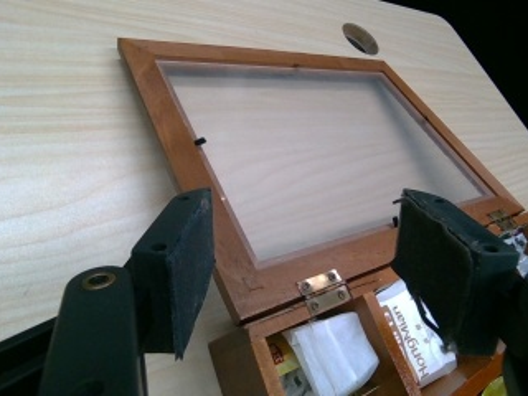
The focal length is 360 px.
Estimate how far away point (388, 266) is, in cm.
18.9
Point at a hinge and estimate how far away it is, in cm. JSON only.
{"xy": [324, 291], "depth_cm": 16.3}
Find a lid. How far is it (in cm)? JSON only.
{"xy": [297, 131], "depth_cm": 28.1}
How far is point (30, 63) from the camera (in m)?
0.206
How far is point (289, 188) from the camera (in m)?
0.249
